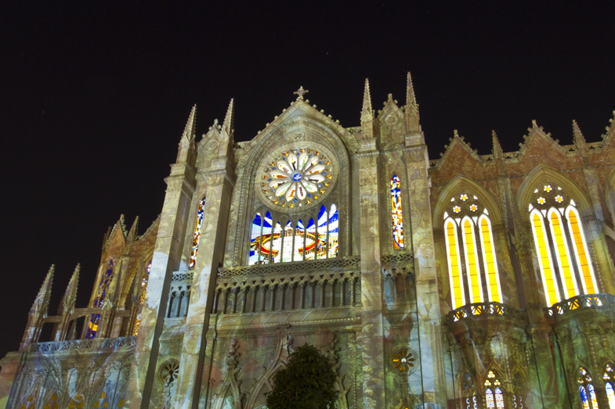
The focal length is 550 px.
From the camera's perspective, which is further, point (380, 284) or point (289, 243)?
point (289, 243)

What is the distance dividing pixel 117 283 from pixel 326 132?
711 inches

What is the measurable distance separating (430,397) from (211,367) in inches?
468

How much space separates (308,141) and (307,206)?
5589 mm

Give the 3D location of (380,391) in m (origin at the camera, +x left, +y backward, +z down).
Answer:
(-3.47, -25.57, 8.82)

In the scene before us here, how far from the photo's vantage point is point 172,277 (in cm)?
3316

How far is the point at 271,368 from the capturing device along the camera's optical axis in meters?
28.6

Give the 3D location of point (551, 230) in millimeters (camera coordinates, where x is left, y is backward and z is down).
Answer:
(-14589, -31665, 1559)

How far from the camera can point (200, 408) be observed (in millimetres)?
28722

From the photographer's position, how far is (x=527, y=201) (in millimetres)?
33126

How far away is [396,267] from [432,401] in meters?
7.48

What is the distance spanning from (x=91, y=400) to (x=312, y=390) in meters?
21.5

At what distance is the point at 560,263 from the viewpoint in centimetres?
3019

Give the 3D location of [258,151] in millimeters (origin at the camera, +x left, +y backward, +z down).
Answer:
(3340, -39221, -3738)

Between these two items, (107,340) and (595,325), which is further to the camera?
(107,340)

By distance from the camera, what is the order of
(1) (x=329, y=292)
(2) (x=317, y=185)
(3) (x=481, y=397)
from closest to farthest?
(3) (x=481, y=397), (1) (x=329, y=292), (2) (x=317, y=185)

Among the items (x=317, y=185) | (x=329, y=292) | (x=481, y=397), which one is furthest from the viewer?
(x=317, y=185)

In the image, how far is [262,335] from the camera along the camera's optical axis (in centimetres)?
3004

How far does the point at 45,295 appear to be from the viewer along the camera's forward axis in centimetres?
3777

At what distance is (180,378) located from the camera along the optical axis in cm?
2899

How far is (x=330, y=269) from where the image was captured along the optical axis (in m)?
30.7

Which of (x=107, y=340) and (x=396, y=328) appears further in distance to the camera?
(x=107, y=340)

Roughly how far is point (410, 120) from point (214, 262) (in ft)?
49.4
